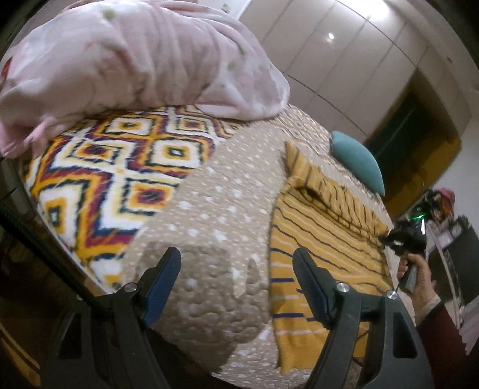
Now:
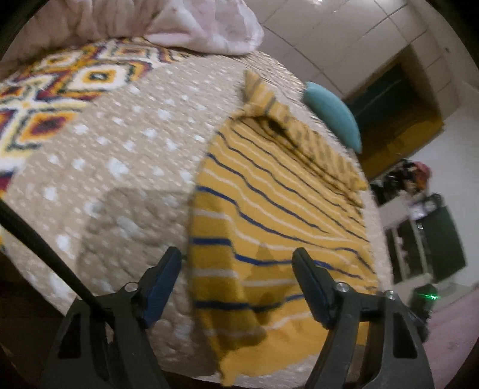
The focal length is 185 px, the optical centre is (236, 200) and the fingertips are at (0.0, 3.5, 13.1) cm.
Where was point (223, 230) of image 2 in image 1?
[288, 273]
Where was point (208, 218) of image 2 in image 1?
[278, 267]
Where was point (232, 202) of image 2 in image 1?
[290, 256]
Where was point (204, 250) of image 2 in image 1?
[278, 285]
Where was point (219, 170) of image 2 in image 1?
[281, 236]
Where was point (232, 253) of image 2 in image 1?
[295, 286]
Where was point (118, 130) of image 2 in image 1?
[211, 207]
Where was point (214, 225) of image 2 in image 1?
[282, 270]
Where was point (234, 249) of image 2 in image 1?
[296, 284]
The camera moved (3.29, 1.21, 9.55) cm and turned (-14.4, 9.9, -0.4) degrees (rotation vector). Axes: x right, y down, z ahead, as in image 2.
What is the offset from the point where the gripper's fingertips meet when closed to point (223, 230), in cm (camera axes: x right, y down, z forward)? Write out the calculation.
Same point in image 1: (288, 273)
Lens distortion: too large to triangulate
Depth by eye ≈ 12.6 cm
Right of the camera = (x − centre x) × depth ÷ focal length = (223 − 236) × 12.6 ÷ 185 = -0.9 cm
Down from the camera = (y − centre y) × depth ÷ focal length = (230 − 200) × 12.6 ÷ 185 = 2.0 cm
Offset = (right, down, depth) − fingertips = (-0.9, 2.0, 12.6) − (0.0, 3.5, 13.1) = (-0.9, -1.5, -0.5) cm
Would closing now pinch that exact spot? maybe
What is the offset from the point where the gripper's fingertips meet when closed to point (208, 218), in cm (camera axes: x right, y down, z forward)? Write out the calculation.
Same point in image 1: (278, 267)
Lens distortion: too large to triangulate
Depth by eye ≈ 13.0 cm
Right of the camera = (x − centre x) × depth ÷ focal length = (208 − 236) × 13.0 ÷ 185 = -2.0 cm
Down from the camera = (y − centre y) × depth ÷ focal length = (218 − 200) × 13.0 ÷ 185 = 1.3 cm
Offset = (right, down, depth) − fingertips = (-2.0, 1.3, 13.0) − (0.0, 3.5, 13.1) = (-2.0, -2.2, -0.1) cm
Would closing now pinch that exact spot? no
